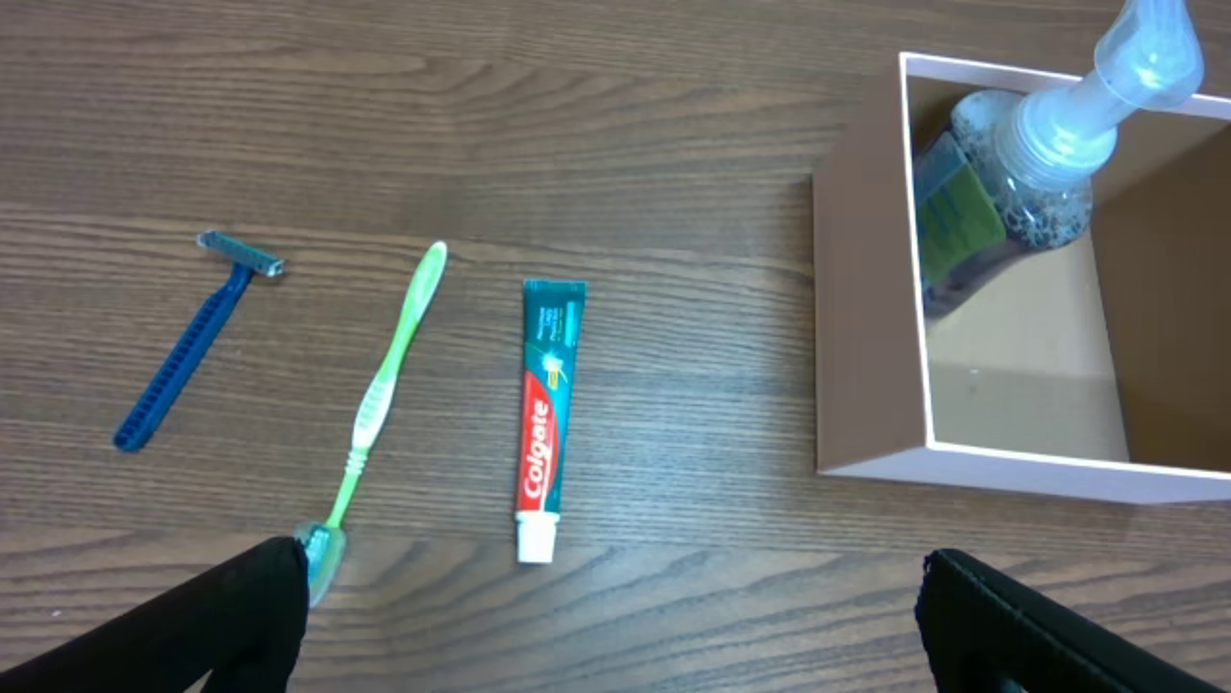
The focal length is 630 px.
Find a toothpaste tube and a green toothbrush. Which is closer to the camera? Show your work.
Toothpaste tube: at (552, 297), depth ≈ 33.5 cm
Green toothbrush: at (322, 538), depth ≈ 29.1 cm
Comparison: 29.1 < 33.5
Closer: green toothbrush
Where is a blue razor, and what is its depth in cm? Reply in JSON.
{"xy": [254, 262], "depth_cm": 32.1}
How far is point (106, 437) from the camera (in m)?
0.299
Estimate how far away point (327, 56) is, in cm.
37.7
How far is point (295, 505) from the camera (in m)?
0.298
